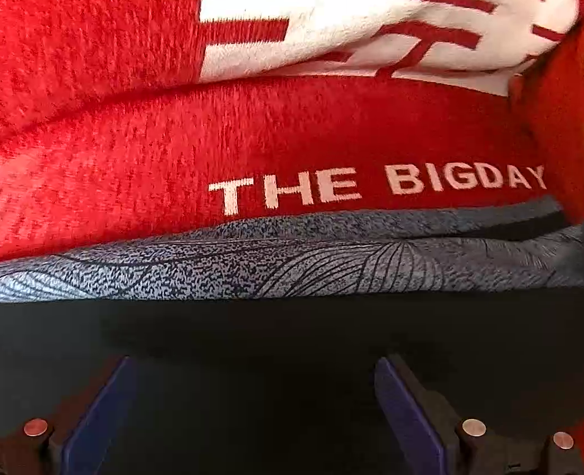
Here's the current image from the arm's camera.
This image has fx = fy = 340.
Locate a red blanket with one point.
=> (x=57, y=66)
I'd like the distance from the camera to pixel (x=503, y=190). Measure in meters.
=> 0.242 metres or so.
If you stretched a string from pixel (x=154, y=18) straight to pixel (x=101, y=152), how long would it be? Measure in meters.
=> Just about 0.102 metres.
